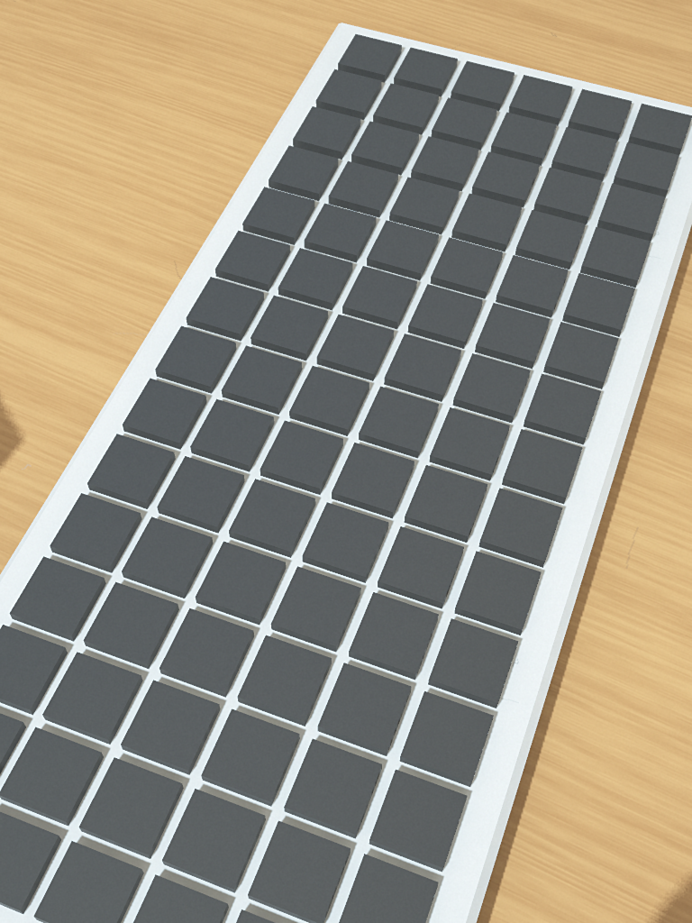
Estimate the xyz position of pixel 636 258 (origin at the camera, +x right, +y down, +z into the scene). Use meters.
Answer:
(0.082, -0.057, 0.339)

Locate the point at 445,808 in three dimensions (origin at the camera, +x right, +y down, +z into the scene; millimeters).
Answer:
(21, 72, 252)

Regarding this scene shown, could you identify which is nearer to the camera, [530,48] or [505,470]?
[505,470]

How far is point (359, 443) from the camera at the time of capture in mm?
307

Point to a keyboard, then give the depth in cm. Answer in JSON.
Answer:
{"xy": [341, 507], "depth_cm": 29.3}

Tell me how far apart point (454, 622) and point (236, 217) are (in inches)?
5.65

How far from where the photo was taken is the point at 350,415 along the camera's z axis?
308mm

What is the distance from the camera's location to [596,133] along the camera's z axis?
1.218 feet

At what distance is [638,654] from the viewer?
0.952 feet

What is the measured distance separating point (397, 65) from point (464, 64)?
0.02 meters

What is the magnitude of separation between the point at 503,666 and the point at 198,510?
8.2 cm

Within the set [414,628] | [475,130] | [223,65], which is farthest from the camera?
[223,65]

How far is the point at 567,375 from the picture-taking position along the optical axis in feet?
1.04

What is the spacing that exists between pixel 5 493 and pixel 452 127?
17.3 cm

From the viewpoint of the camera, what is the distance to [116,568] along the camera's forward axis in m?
0.29

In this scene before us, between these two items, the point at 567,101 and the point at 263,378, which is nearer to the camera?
the point at 263,378

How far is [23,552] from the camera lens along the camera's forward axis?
28.9cm

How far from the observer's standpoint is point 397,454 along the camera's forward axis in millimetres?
305
